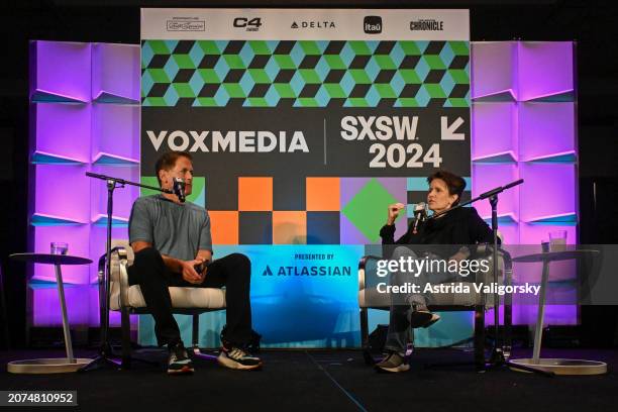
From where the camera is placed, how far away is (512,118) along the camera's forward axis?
5.38 meters

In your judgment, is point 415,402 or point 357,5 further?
point 357,5

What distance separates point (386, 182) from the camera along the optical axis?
17.4 feet

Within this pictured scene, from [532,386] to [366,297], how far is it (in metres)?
1.12

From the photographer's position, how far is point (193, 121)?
5.33 metres

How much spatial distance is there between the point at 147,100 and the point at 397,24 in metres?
1.80

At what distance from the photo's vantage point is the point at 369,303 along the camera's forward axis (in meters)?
4.04

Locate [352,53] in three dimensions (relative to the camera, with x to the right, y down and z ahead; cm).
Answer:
(30, -106, 541)

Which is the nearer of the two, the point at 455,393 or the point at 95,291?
the point at 455,393

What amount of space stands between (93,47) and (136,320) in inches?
74.4

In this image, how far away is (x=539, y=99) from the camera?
538cm

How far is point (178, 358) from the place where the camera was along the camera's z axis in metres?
3.55

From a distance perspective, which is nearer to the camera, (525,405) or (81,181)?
(525,405)

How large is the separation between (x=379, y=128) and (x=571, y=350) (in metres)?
1.95

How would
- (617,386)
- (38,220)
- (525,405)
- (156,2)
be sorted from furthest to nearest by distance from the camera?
(156,2) > (38,220) > (617,386) > (525,405)

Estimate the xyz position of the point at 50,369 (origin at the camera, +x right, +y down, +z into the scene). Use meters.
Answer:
(-1.21, 0.77, 3.67)

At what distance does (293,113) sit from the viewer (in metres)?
5.36

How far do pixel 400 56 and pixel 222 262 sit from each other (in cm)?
225

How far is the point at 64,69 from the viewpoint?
5309mm

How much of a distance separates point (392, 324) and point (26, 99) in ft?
23.3

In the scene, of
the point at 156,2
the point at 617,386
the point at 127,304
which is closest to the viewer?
the point at 617,386

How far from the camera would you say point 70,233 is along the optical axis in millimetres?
5230

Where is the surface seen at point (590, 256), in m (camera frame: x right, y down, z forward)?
(1.45, 0.26, 4.02)
